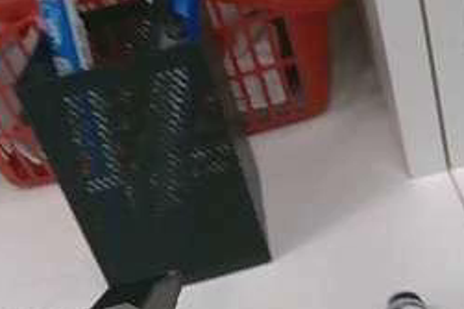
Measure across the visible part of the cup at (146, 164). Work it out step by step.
Physical size: about 12.3 cm
Edge pixels: (100, 10), (179, 272)
Size in pixels = sqrt((179 - 100)^2 + (272 - 10)^2) = 274 px
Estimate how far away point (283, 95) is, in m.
0.403
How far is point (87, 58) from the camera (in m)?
0.311
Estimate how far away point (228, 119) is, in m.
0.288
